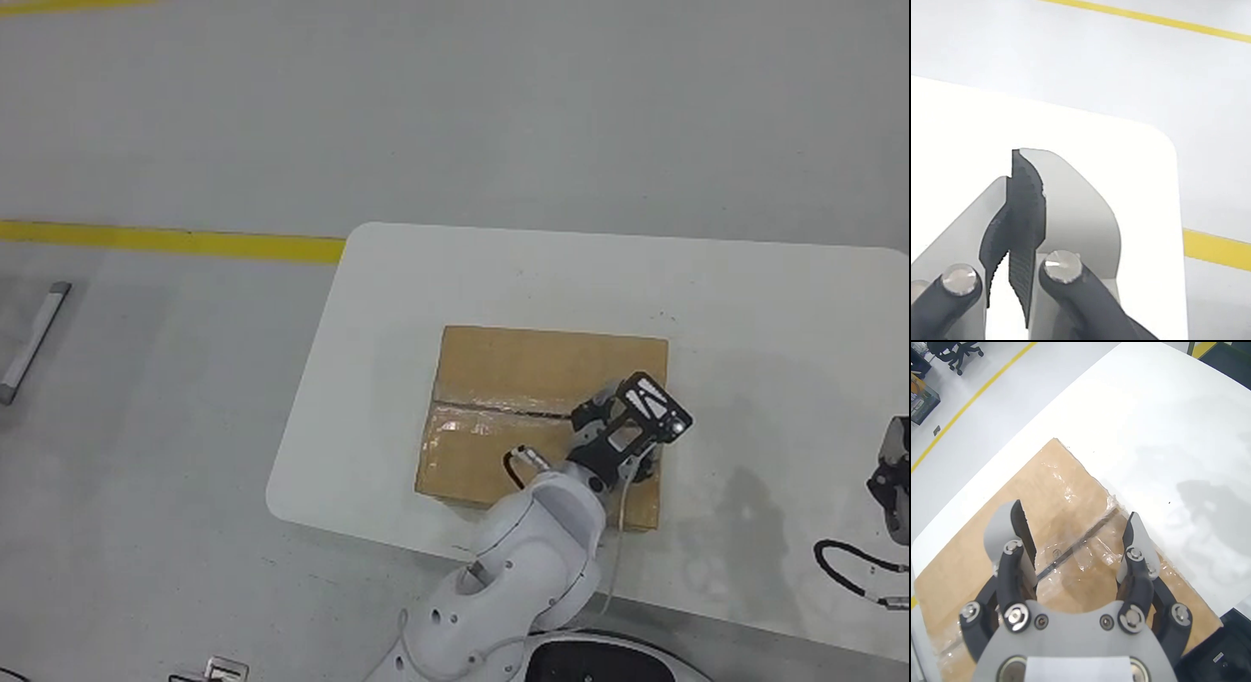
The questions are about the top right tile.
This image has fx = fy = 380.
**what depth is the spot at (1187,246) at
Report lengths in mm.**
1203 millimeters

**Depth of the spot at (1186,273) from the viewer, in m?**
1.140 meters

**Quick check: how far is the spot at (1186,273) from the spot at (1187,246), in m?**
0.092 meters

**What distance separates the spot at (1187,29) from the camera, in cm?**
218.2 centimeters

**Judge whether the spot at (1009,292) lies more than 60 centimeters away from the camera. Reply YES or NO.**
NO

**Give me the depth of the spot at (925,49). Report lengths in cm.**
164.5 centimeters

